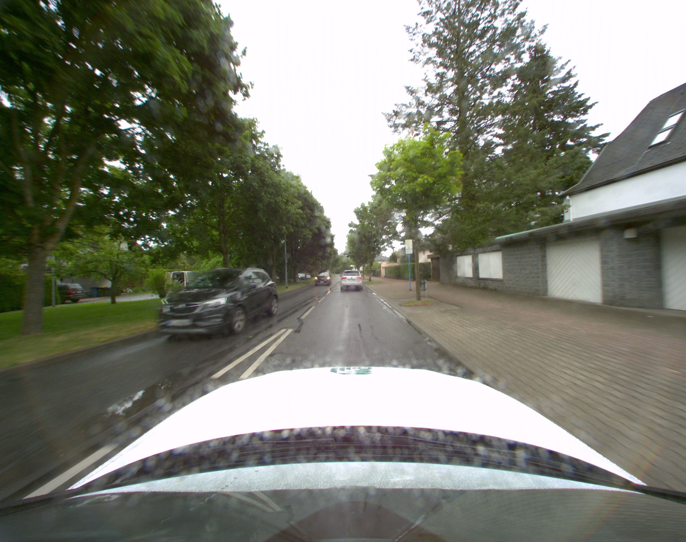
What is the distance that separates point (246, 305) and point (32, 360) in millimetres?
3621

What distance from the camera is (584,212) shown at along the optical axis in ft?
47.2

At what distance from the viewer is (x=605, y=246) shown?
7.40m

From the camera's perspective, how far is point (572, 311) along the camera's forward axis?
6963mm

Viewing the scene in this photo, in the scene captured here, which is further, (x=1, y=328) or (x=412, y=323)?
(x=1, y=328)

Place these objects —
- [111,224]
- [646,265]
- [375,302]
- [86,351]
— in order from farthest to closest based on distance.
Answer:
[375,302] → [111,224] → [646,265] → [86,351]

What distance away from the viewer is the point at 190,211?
12604mm

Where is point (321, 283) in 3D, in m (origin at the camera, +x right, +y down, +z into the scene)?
(-3.04, 1.55, 29.55)

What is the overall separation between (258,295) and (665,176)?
1726 cm

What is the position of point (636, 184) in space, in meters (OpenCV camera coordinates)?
(13.49, -3.94, 11.97)

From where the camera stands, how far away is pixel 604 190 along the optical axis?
43.8 feet

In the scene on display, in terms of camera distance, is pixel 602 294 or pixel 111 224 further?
pixel 111 224

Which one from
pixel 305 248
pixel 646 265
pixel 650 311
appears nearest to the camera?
pixel 650 311

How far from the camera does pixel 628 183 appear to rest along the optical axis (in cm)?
1229

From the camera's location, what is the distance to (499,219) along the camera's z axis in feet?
53.7

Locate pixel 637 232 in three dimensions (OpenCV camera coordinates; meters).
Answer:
(7.76, -0.98, 6.86)

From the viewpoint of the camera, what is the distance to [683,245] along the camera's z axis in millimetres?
6320

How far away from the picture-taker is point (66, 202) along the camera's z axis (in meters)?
7.14

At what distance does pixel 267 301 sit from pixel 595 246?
10378mm

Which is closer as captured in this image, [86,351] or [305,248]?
[86,351]

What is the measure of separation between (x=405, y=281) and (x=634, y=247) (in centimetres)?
2109

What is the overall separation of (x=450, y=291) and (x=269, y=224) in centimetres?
1367

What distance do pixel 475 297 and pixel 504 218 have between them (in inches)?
313
